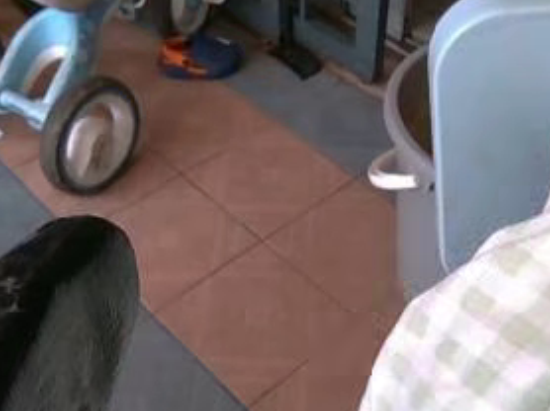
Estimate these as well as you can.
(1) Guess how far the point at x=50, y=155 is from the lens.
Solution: It's roughly 1063 mm from the lens.
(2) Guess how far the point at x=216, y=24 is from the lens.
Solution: It's roughly 1414 mm from the lens.
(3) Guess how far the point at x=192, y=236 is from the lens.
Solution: It's roughly 1092 mm from the lens.
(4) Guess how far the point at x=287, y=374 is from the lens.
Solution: It's roughly 953 mm from the lens.
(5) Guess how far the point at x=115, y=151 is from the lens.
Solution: It's roughly 1130 mm from the lens.
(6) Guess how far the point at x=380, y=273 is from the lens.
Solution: It's roughly 1040 mm from the lens.
